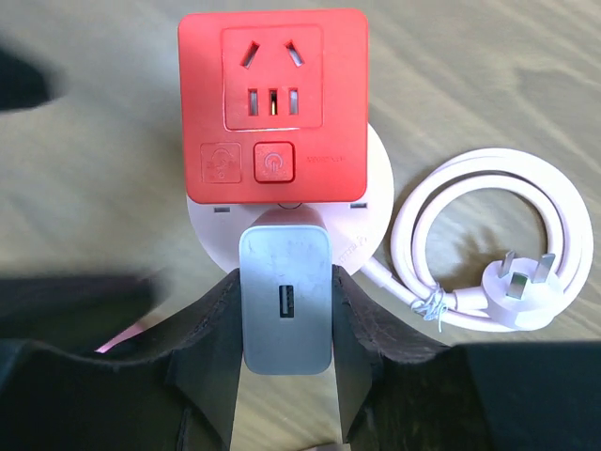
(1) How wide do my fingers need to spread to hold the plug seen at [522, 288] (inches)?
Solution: Maybe 1.4 in.
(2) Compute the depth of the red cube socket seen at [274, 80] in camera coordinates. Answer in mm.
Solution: The red cube socket seen at [274, 80] sits about 114 mm away.
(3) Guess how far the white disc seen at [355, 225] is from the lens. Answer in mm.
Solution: Around 180 mm.
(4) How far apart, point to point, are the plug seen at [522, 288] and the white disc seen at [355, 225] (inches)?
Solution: About 3.6 in.
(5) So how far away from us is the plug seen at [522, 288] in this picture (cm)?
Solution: It's about 18.4 cm away.
